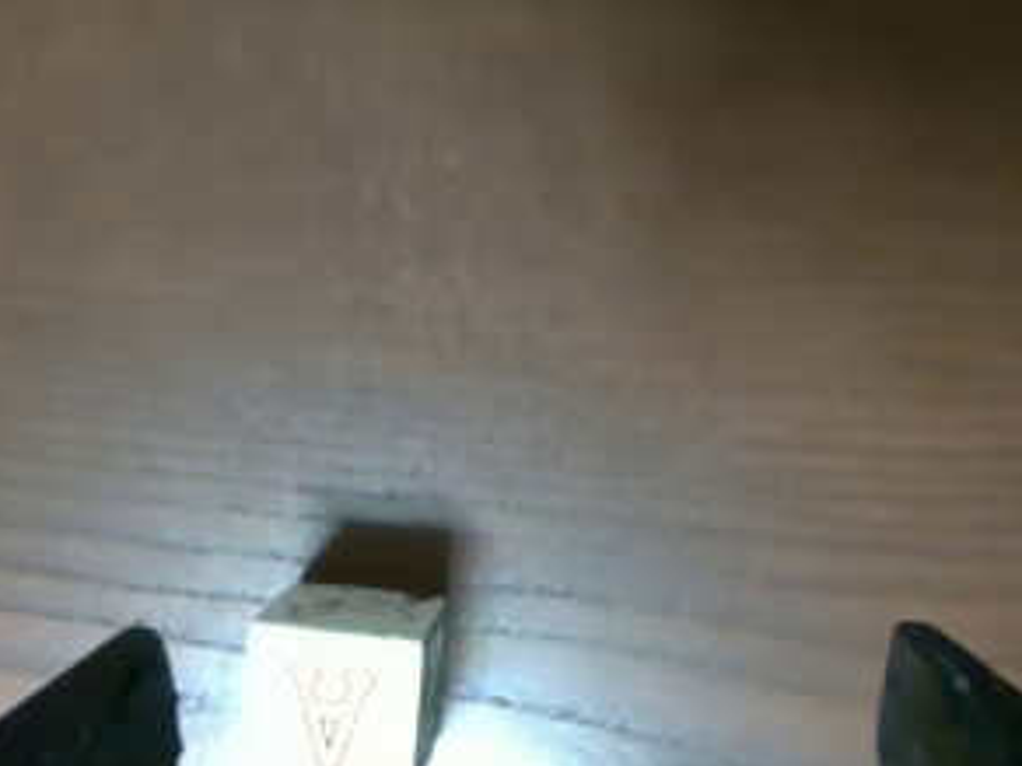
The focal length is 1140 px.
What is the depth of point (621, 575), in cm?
21.8
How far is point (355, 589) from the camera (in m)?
0.22
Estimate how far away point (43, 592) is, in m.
0.23
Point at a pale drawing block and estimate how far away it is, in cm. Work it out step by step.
Location: (348, 645)
Endpoints: (247, 688), (435, 707)
Apparent size = √((435 - 247)² + (707 - 688)²) = 189 px
True size ≈ 3.2 cm
Distance = focal length · true size / apparent size = 1140 · 3.2 / 189 = 19.3 cm
